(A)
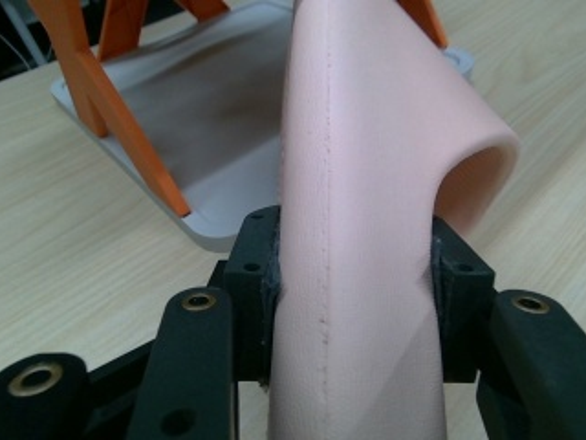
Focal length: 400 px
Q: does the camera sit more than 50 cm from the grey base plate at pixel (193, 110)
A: no
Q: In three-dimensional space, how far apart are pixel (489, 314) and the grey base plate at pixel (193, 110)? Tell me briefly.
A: About 26.1 cm.
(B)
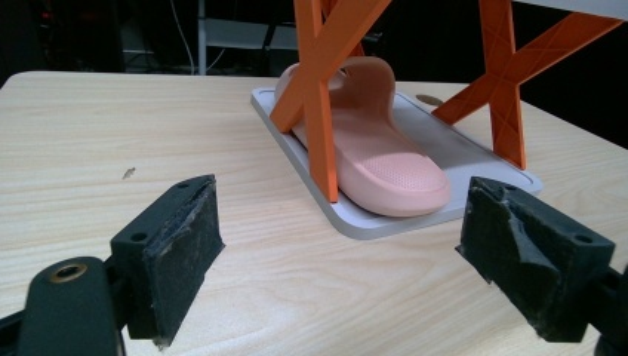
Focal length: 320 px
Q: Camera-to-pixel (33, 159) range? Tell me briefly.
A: Around 24.3 cm.
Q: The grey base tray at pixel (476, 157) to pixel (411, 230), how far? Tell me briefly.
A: About 15.9 cm, straight-line.
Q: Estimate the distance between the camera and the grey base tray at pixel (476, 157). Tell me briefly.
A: 35.5 cm, roughly.
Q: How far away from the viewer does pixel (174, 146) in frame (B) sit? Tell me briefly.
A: 29.0 cm from the camera.
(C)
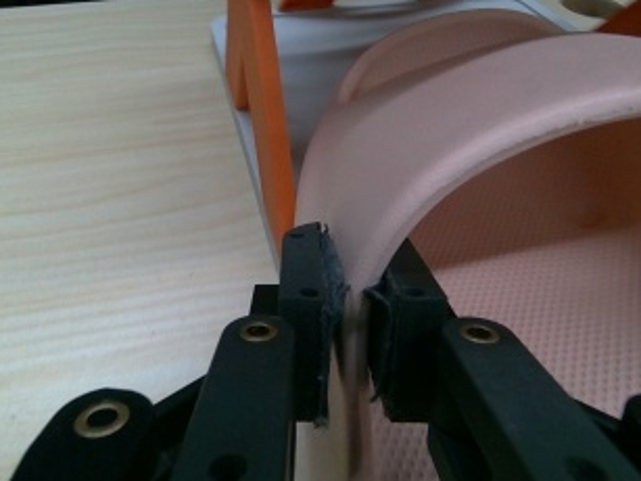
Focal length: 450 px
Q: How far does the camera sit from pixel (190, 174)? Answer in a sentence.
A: That's 21.4 cm.
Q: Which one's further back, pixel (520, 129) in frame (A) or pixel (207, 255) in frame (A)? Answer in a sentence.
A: Pixel (520, 129) in frame (A) is deeper.
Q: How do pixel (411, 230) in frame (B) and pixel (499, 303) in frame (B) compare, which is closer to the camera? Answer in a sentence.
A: It's pixel (499, 303) in frame (B).
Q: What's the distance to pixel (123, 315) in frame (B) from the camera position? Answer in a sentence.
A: It's roughly 6.2 cm from the lens.
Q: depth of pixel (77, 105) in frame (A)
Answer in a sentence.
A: I'd say 26.3 cm.
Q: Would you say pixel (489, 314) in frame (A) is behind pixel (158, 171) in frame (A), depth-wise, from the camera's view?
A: no
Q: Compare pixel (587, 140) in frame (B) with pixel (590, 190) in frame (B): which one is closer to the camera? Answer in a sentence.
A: It's pixel (590, 190) in frame (B).
